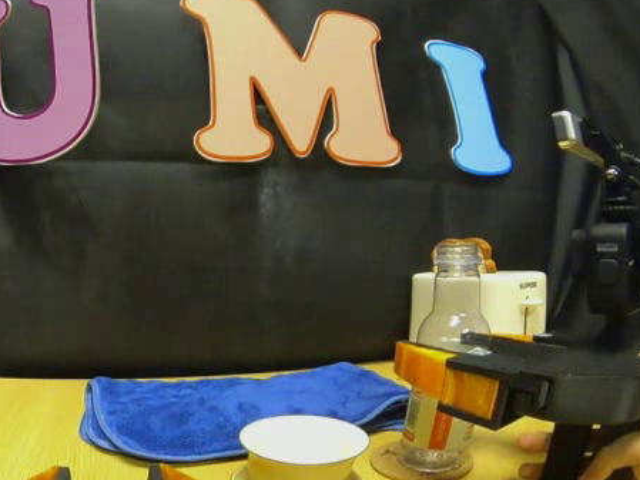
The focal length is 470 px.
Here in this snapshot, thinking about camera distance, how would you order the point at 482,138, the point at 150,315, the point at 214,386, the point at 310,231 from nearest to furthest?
the point at 214,386 < the point at 150,315 < the point at 310,231 < the point at 482,138

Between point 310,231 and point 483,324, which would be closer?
point 483,324

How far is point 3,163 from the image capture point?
1.576 ft

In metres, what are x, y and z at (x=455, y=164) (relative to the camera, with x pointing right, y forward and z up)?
(0.246, 0.767, 0.144)

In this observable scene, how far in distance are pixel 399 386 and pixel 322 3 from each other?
25.48 inches

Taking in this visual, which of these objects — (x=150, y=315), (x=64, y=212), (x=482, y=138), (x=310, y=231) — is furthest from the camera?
(x=482, y=138)

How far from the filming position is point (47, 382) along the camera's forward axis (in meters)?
0.489

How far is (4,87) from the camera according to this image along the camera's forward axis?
1.524 feet

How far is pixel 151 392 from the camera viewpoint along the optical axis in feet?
1.349

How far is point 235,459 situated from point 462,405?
0.194 metres

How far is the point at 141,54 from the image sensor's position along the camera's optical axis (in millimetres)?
552

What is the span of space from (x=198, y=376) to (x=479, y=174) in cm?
61.0

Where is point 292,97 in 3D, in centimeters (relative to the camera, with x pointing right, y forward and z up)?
(-2.4, 62.6, 22.6)

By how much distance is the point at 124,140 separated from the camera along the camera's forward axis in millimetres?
542

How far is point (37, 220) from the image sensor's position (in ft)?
1.655

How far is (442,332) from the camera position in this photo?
330 mm

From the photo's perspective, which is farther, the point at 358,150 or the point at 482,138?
the point at 482,138

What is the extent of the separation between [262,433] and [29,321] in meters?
0.412

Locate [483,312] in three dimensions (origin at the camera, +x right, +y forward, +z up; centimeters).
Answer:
(21.1, 53.8, -9.1)

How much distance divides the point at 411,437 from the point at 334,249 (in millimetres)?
376

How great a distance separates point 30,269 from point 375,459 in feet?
1.603

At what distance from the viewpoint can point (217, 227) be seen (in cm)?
59.5

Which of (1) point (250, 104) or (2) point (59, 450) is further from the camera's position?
(1) point (250, 104)
